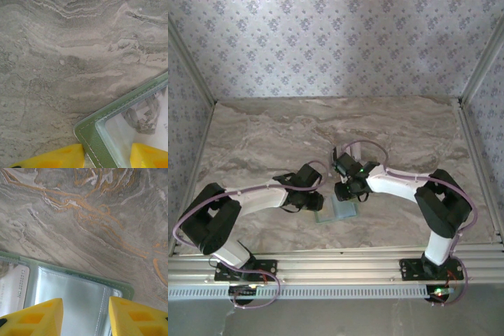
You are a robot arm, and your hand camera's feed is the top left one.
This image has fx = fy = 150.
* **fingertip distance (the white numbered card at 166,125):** 4.0 cm
